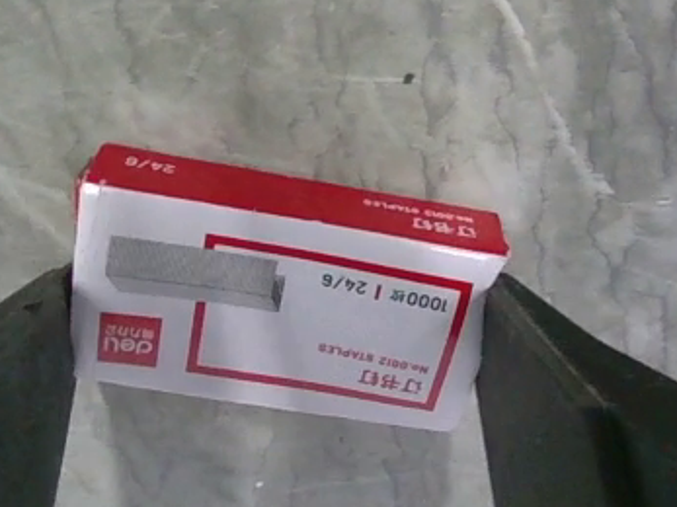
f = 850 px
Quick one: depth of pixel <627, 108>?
14.0 cm
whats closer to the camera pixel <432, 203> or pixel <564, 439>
Pixel <564, 439>
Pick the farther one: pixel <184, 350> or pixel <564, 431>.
Pixel <184, 350>
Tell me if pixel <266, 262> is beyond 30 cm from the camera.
No
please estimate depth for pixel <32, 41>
13.2 cm
